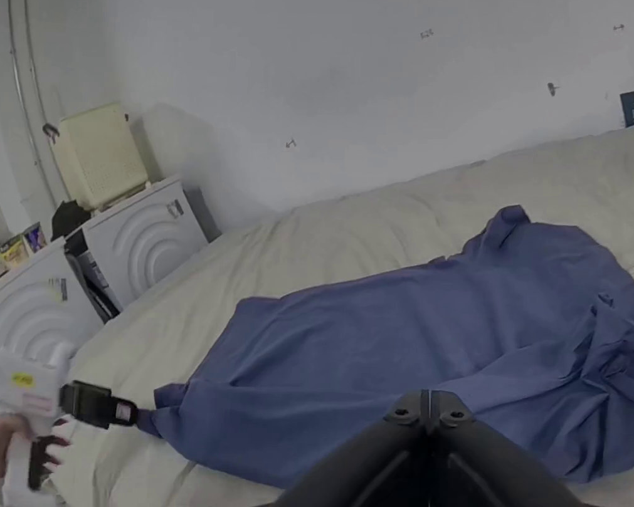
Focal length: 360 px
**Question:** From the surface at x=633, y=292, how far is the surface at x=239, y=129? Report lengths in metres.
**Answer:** 1.500 m

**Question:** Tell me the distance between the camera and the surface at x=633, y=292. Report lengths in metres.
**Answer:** 0.254 m

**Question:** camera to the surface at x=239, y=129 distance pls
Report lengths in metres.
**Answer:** 1.477 m

